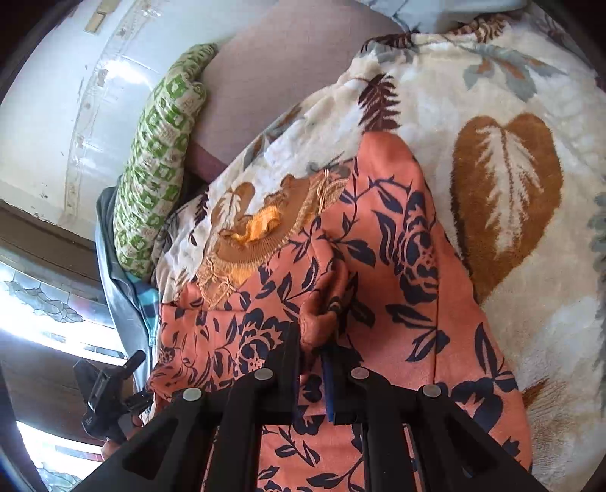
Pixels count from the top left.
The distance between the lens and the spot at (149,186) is 37.9 centimetres.
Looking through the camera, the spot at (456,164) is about 15.0 centimetres away.
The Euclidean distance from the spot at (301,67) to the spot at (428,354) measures 43.8 centimetres.
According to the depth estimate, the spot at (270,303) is 20.6 centimetres from the camera.
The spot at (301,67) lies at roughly 29.2 centimetres from the camera.
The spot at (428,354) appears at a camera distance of 10.4 centimetres.
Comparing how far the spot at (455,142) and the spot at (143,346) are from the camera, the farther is the spot at (143,346).
